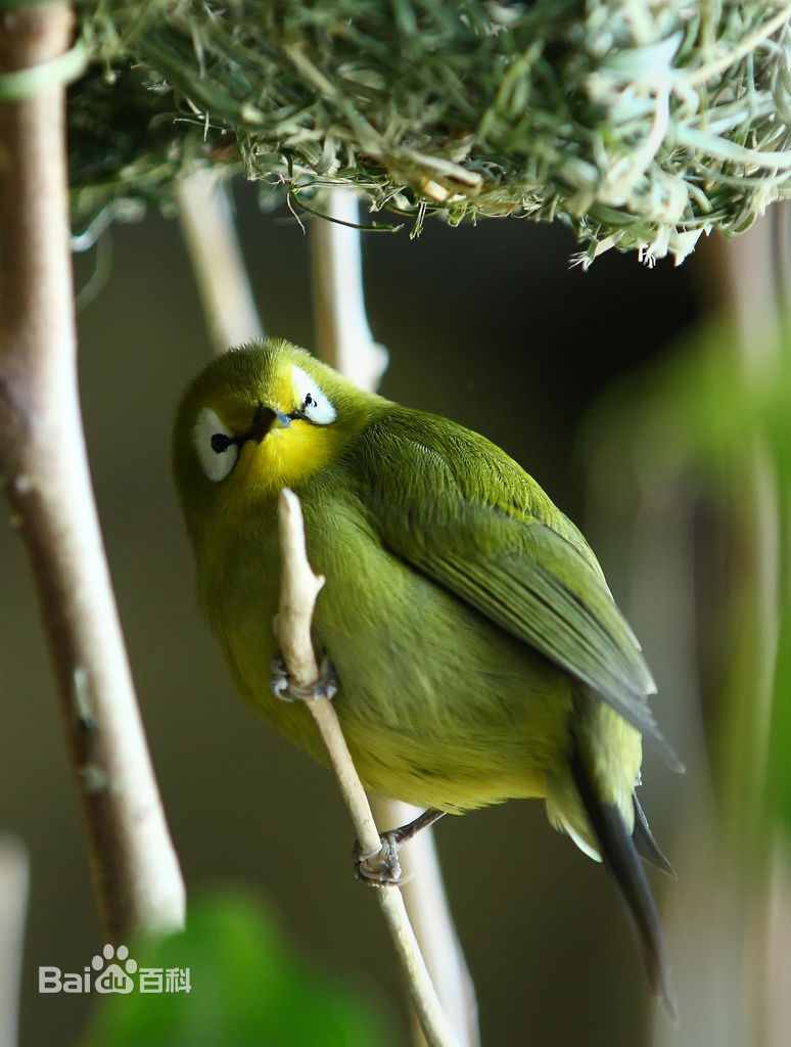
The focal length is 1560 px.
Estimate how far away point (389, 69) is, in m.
0.176
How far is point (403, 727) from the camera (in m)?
0.197
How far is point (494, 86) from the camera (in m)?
0.176
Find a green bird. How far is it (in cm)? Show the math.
Pixel: (425, 605)
Edge pixels: (200, 375), (670, 1008)
Size in pixels = √((670 − 200)² + (1008 − 375)²) = 788 px
Physical size ≈ 10.3 cm
Distance = focal length × physical size / size in pixels = 1560 × 10.3 / 788 = 20.4 cm
